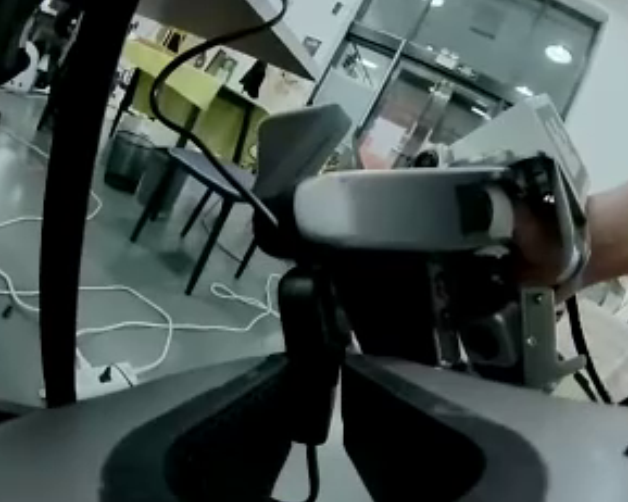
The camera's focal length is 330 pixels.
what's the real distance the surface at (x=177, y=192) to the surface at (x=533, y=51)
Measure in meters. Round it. 4.79 meters
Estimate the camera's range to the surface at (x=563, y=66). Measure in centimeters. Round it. 340 centimeters
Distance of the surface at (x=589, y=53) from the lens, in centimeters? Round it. 316 centimeters
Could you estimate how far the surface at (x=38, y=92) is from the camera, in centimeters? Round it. 203 centimeters
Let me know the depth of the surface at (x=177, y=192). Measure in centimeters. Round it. 162 centimeters
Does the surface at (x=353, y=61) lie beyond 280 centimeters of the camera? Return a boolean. true
